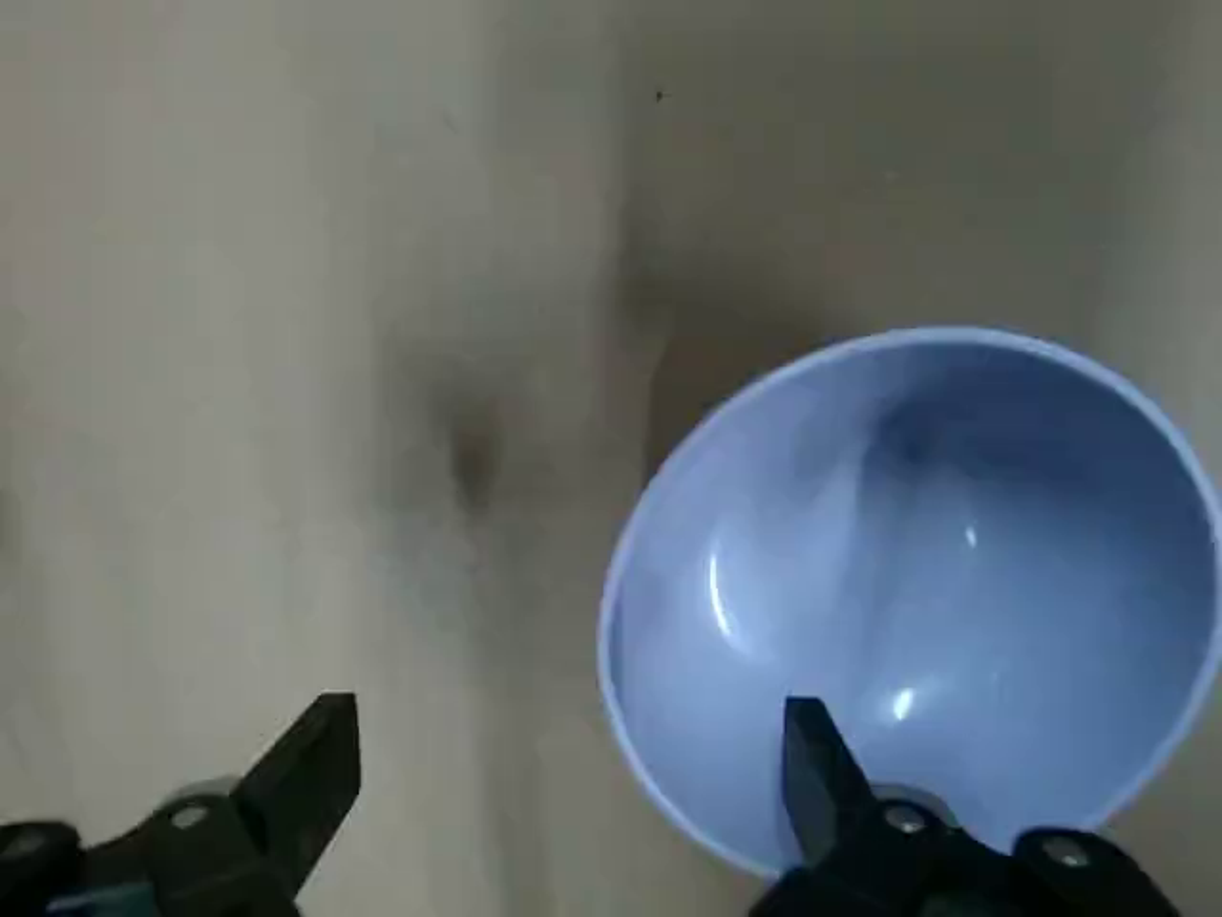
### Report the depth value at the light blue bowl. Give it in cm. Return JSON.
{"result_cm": 19.6}

